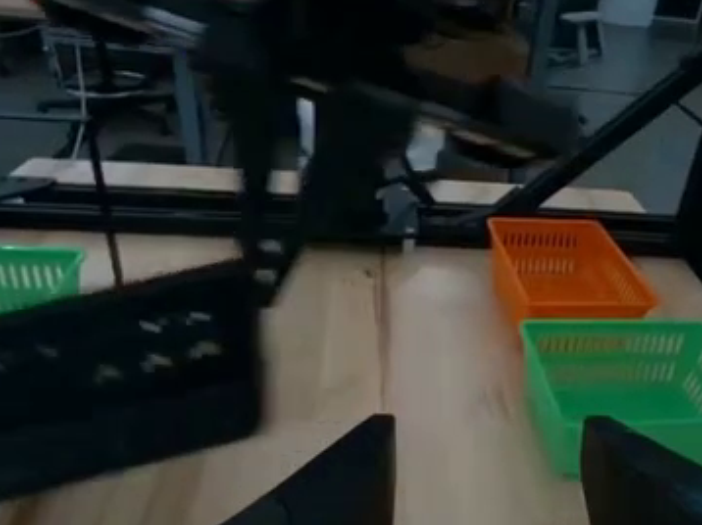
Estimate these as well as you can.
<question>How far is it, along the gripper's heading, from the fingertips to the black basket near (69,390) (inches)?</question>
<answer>The black basket near (69,390) is 2.1 in ahead.</answer>
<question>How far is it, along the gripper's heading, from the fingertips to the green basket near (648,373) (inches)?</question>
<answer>The green basket near (648,373) is 14.6 in ahead.</answer>
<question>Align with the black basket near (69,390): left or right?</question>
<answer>Looks like left.</answer>
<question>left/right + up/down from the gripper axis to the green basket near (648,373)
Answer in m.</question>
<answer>The gripper should go 0.153 m right and 0.141 m down.</answer>
